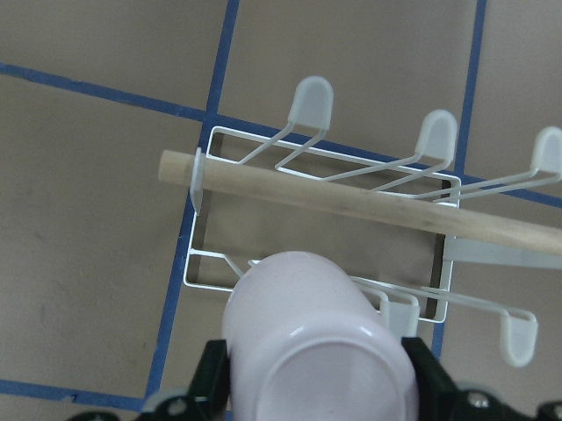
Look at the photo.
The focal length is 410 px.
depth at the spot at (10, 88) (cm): 32.3
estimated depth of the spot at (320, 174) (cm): 36.3
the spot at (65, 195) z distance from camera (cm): 32.4
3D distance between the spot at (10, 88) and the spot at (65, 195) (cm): 9.6
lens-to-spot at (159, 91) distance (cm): 34.3
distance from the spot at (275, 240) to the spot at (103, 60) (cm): 20.7
